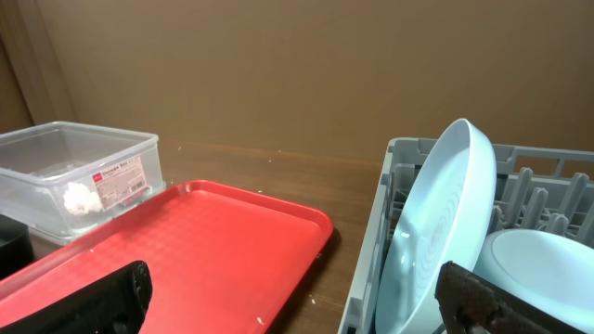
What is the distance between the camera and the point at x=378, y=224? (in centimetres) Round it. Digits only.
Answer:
26
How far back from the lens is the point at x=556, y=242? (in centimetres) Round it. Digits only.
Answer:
24
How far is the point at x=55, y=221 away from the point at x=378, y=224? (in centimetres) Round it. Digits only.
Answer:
42
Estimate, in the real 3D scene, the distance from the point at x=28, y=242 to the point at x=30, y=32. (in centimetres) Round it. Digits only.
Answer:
70
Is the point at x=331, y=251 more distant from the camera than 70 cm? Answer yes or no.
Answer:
No
